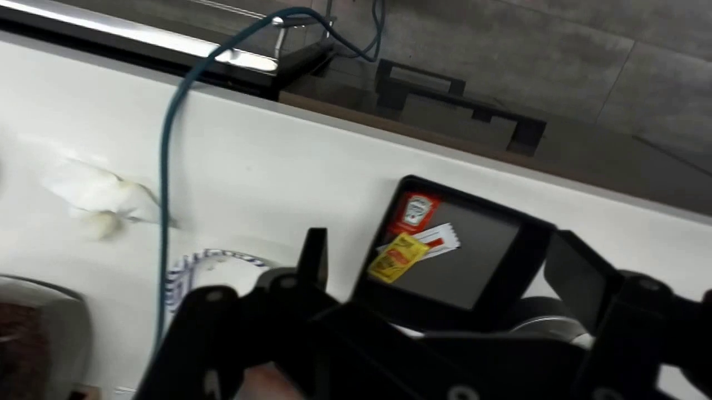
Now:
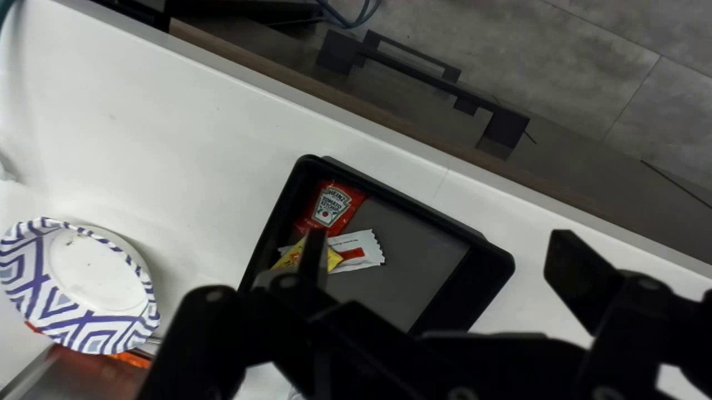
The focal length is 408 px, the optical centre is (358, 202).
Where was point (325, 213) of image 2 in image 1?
[412, 216]
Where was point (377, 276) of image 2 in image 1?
[454, 257]
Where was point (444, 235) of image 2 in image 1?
[501, 220]
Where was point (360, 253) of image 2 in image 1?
[441, 242]
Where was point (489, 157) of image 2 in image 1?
[522, 157]
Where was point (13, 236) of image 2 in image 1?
[180, 267]
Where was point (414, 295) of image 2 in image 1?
[482, 268]
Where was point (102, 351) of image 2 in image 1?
hidden
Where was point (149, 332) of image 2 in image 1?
hidden
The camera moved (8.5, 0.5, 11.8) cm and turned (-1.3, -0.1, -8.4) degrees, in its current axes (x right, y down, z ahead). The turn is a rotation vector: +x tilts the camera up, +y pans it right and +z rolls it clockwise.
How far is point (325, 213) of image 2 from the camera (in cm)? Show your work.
In image 1: (412, 216)
Lens distortion: small
With the camera's turn undone = (412, 216) rotated by (1.3, 0.1, 8.4) degrees = (411, 215)
Disparity in x = 411 - 325 = 86 px
Pixels from centre = 411 - 358 = 53 px
Depth = (focal length × move right - pixels from centre × move ahead) / disparity = (408 × 8.5 - 53 × 11.8) / 86 = (3468 - 625.4) / 86 = 2842.6 / 86 = 33.1 cm
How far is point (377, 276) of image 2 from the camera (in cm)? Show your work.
In image 1: (454, 257)
Lens distortion: small
With the camera's turn undone = (454, 257) rotated by (1.3, 0.1, 8.4) degrees = (446, 261)
Disparity in x = 446 - 377 = 69 px
Pixels from centre = 446 - 358 = 88 px
Depth = (focal length × move right - pixels from centre × move ahead) / disparity = (408 × 8.5 - 88 × 11.8) / 69 = (3468 - 1038.4) / 69 = 2429.6 / 69 = 35.2 cm
